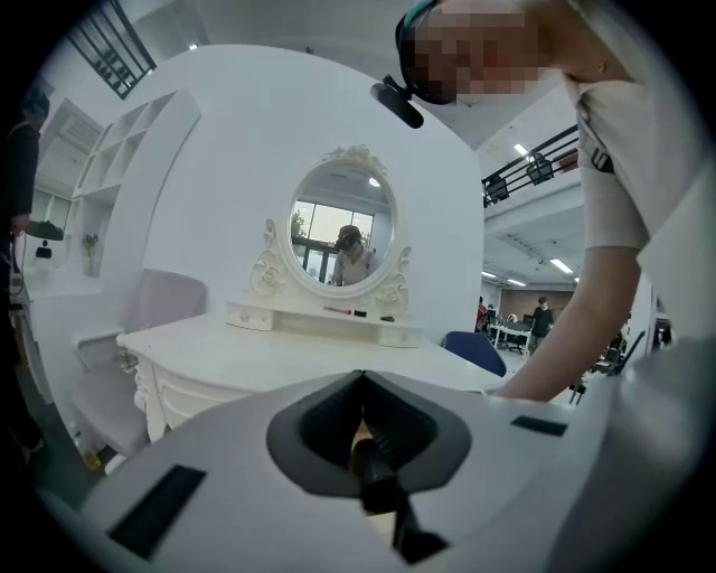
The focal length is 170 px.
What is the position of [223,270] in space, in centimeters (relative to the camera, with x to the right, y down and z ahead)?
(-57.2, -6.7, 60.2)

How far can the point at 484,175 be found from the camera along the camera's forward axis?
11.255 ft

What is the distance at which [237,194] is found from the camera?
1.978 feet

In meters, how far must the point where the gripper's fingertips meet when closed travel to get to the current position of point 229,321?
0.586

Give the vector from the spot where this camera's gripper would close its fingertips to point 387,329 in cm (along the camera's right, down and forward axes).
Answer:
(9.6, 10.2, 47.4)

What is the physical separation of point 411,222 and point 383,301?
0.385 metres

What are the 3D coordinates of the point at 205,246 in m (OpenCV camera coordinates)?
(-0.674, -0.173, 0.584)

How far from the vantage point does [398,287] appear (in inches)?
27.91

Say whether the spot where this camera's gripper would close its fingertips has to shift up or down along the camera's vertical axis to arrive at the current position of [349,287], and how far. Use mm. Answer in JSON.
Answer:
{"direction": "up", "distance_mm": 49}

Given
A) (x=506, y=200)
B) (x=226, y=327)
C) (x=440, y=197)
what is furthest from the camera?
(x=506, y=200)

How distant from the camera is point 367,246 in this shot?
0.728 metres

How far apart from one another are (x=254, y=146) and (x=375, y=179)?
62.3 cm

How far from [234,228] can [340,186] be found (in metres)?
0.502

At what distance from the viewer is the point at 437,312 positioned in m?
0.770

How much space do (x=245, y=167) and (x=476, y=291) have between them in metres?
1.345

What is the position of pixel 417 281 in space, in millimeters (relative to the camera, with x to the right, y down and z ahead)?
(268, -21, 738)

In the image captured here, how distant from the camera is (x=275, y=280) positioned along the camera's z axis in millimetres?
618

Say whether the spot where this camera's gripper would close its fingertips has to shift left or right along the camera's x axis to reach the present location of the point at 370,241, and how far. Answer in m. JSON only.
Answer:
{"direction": "right", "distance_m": 0.047}

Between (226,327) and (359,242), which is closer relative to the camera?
(226,327)

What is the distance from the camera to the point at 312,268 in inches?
26.83

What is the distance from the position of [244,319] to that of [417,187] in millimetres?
928

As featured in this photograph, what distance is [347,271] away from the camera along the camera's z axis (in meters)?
0.709

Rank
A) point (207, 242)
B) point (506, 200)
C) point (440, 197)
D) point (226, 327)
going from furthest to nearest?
point (506, 200)
point (440, 197)
point (207, 242)
point (226, 327)

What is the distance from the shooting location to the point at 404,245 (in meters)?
0.712

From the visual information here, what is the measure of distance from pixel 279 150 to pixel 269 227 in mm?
402

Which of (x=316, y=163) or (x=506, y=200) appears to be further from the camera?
(x=506, y=200)

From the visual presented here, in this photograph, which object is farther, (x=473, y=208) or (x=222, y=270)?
(x=473, y=208)
